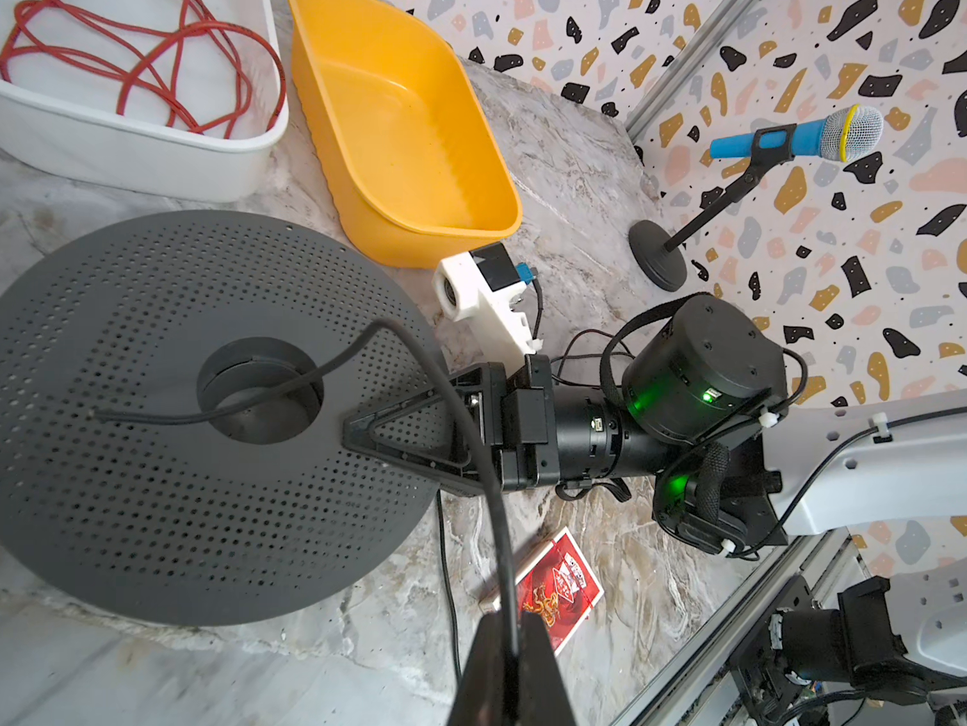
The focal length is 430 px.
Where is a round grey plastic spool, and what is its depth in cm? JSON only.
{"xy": [177, 524], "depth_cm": 17.5}
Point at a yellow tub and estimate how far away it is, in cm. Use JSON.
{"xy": [412, 163], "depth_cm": 43.6}
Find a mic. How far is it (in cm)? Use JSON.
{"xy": [839, 137], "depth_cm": 46.7}
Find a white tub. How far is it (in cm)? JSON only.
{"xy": [49, 118], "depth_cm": 22.4}
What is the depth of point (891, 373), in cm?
63.6
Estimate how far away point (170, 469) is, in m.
0.180
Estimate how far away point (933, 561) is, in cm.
62.7
